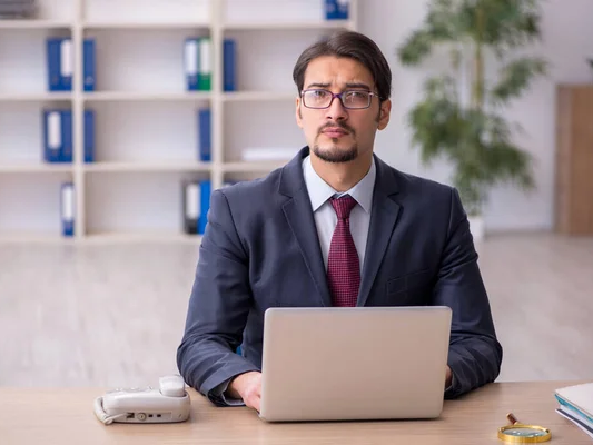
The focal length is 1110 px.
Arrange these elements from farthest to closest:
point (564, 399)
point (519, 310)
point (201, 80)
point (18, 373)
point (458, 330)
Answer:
point (201, 80) → point (519, 310) → point (18, 373) → point (458, 330) → point (564, 399)

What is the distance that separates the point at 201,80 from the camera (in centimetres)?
756

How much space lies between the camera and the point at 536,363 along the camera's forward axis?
440 centimetres

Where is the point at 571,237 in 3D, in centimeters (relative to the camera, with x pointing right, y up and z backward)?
(194, -11, -785)

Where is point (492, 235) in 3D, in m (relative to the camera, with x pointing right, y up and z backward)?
(1.40, -0.09, -7.94)

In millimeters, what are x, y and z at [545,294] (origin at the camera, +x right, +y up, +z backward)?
(1304, -375, -5803)

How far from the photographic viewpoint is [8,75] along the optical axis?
764 centimetres

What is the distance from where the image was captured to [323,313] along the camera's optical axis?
165cm

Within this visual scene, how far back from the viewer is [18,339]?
475 centimetres

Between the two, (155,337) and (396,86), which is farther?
(396,86)

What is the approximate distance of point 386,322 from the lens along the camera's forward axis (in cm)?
167

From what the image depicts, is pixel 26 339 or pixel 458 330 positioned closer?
pixel 458 330

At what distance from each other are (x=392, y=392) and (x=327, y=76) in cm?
70

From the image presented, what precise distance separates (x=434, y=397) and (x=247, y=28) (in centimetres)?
614

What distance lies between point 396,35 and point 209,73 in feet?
4.48

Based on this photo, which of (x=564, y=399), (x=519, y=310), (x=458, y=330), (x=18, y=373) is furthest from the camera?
(x=519, y=310)

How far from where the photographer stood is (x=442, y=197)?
7.57ft

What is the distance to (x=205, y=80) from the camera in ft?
24.8

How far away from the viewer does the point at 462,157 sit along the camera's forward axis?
746 centimetres

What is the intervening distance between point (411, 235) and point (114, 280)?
4.10 m

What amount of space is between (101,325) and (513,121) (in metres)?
4.04

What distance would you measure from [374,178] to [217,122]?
531cm

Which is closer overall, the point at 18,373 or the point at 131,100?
the point at 18,373
